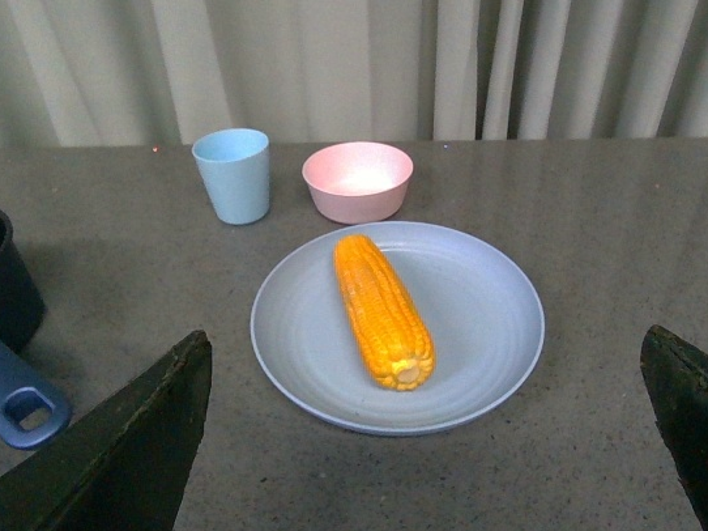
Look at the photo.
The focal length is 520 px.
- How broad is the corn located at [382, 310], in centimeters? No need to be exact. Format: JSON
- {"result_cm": 5}
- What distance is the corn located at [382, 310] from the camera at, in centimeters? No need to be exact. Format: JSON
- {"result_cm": 37}
